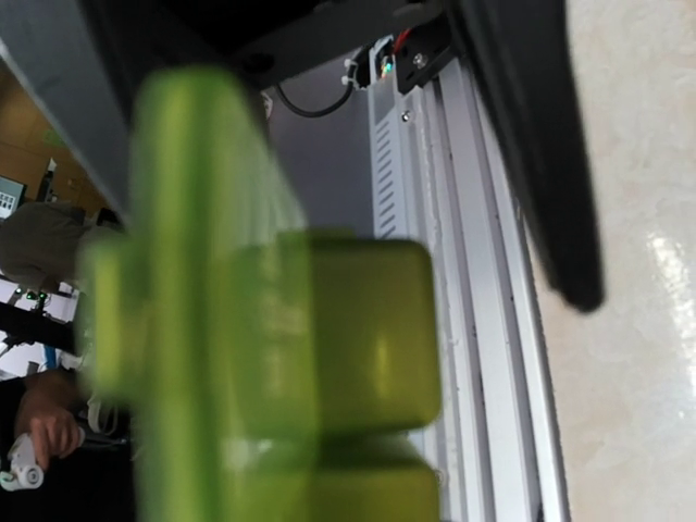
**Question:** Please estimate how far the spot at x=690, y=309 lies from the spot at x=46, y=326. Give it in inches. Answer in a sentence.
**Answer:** From the spot at x=690, y=309 to the spot at x=46, y=326 it is 39.5 in.

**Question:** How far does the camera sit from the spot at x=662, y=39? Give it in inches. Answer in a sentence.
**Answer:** Judging by eye, the spot at x=662, y=39 is 9.8 in from the camera.

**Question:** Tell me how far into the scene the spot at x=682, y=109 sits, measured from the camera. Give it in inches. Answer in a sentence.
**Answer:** The picture puts the spot at x=682, y=109 at a depth of 9.2 in.

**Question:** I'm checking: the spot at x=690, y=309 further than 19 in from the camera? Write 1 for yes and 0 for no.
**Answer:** 0

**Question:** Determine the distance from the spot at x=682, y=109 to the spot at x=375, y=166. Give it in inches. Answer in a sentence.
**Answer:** As the crow flies, the spot at x=682, y=109 to the spot at x=375, y=166 is 10.4 in.

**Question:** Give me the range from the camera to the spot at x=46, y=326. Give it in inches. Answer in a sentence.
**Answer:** The spot at x=46, y=326 appears at a camera distance of 36.8 in.

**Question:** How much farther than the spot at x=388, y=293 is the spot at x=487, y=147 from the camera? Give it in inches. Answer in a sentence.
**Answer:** Relative to the camera, the spot at x=487, y=147 is deeper than the spot at x=388, y=293 by 11.0 in.

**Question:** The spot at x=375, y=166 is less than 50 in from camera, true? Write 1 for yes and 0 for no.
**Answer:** 1

